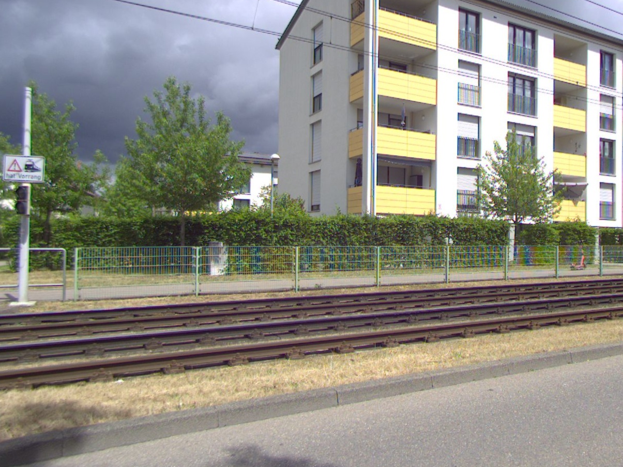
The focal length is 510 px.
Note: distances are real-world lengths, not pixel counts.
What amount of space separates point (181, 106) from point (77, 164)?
5532 mm

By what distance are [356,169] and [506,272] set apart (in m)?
10.2

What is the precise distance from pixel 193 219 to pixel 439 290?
35.8 feet

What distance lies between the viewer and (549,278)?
1539 centimetres

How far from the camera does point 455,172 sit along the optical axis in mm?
26214

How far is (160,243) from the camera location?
66.1ft

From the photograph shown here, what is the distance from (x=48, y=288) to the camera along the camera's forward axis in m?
12.8

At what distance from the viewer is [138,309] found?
33.9ft

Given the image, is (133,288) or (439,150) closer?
(133,288)

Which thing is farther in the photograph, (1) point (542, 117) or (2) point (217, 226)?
(1) point (542, 117)

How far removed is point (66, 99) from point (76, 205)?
3725 mm

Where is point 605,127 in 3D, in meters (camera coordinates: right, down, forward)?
(18.93, -6.58, 31.09)

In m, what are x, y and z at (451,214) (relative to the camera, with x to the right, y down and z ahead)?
(6.20, -0.82, 22.02)

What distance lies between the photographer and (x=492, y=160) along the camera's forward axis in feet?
80.0

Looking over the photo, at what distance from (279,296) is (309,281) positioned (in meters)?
2.16

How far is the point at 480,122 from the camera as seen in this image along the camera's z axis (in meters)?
26.7

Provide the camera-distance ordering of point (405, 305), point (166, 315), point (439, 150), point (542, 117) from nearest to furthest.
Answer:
point (166, 315)
point (405, 305)
point (439, 150)
point (542, 117)

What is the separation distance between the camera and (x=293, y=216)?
18.9 meters

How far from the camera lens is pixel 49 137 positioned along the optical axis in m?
19.7

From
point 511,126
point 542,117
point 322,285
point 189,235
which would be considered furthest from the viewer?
point 542,117

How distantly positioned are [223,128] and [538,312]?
38.1 feet

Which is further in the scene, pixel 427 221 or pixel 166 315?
pixel 427 221

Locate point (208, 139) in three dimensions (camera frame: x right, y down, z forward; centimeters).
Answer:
(-326, -292, 1665)
